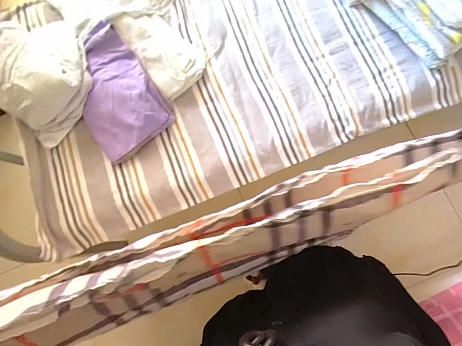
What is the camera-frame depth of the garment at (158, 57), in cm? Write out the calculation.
Edge pixels: (123, 14), (181, 94)
Real span parallel to the image plane ≈ 31.0 cm
Span in pixels = √((181 - 123)² + (94 - 14)²) = 99 px
Focal length ≈ 300 px
Distance = focal length × real span / span in pixels = 300 × 31.0 / 99 = 93.9 cm
